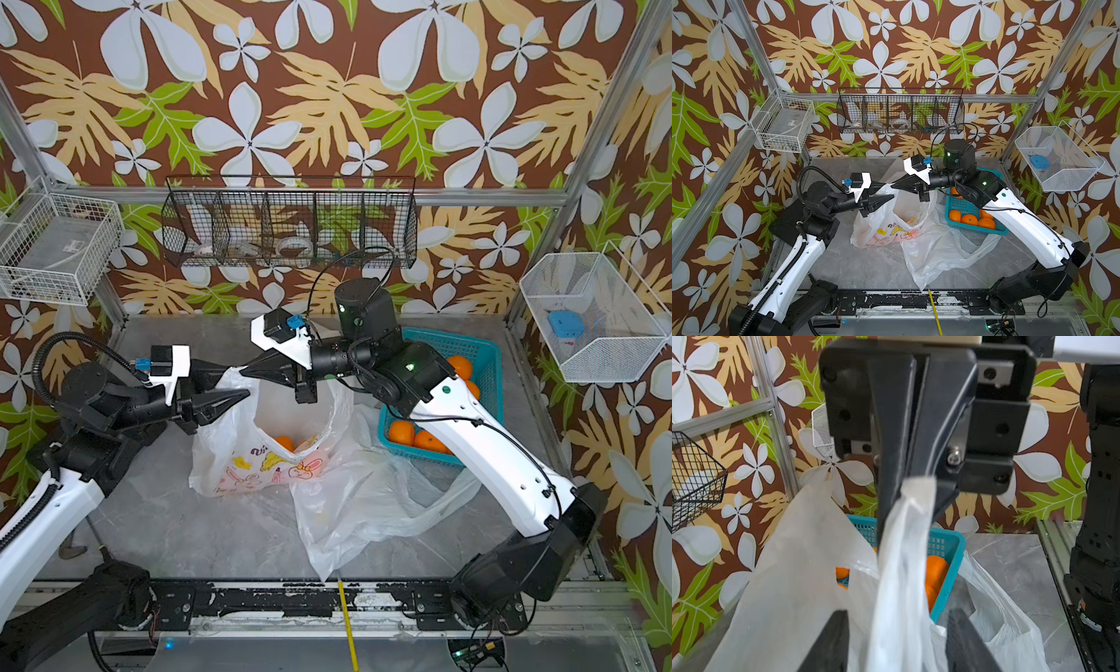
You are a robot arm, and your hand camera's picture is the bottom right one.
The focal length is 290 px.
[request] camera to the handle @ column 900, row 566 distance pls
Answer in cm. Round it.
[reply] I'd estimate 8 cm.
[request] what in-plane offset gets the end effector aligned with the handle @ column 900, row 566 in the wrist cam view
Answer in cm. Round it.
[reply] Jog 0 cm right and 3 cm up.
